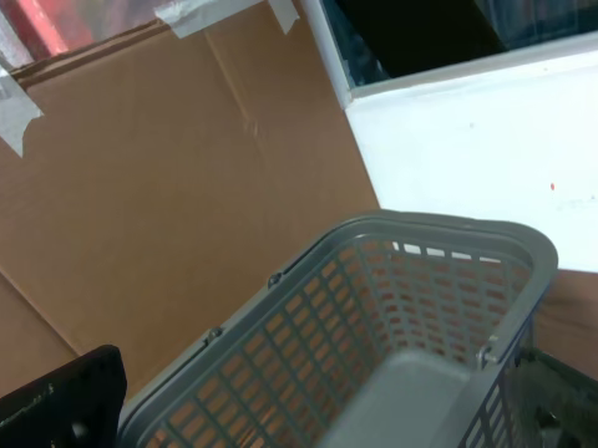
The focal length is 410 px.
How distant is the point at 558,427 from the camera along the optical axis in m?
0.076

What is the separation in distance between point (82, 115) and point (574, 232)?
742mm

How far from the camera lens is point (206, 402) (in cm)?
45.6

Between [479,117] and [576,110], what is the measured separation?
0.441 ft

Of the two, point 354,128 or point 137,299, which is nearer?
point 137,299

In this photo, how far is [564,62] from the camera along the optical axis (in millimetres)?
526

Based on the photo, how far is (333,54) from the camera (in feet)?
2.498

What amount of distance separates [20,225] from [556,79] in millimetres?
695

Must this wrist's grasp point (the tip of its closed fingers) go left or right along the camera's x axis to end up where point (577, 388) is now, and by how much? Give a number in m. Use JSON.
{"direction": "right", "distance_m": 0.047}

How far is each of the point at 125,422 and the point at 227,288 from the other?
0.254m

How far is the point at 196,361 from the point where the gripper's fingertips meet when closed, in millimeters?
390

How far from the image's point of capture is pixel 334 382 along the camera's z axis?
571 mm

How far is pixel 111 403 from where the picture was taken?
0.091m

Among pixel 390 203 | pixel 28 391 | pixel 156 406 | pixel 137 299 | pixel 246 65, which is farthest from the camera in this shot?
pixel 390 203

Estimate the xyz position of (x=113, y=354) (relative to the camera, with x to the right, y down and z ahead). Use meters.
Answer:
(-0.042, 0.029, 0.093)

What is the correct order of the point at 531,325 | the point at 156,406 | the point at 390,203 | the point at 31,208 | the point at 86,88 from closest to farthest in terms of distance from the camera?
1. the point at 531,325
2. the point at 156,406
3. the point at 31,208
4. the point at 86,88
5. the point at 390,203

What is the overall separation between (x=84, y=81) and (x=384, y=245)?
1.391ft

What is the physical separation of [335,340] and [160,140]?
366 mm

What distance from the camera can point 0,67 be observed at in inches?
16.89

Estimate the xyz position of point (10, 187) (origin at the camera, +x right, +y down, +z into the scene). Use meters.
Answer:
(-0.308, -0.039, 0.440)

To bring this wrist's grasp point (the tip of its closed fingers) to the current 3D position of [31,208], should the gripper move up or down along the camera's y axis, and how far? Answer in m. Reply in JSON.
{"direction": "up", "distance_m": 0.051}

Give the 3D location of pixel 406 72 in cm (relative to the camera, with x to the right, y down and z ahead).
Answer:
(19.4, -27.2, 72.0)

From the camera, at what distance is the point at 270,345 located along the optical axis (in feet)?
1.655

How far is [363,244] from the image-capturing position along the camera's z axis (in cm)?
56.5

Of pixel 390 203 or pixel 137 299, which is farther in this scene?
pixel 390 203

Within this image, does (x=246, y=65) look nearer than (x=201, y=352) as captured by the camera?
No

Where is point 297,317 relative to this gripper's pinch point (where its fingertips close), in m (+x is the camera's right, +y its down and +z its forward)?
(-0.004, 0.089, 0.434)
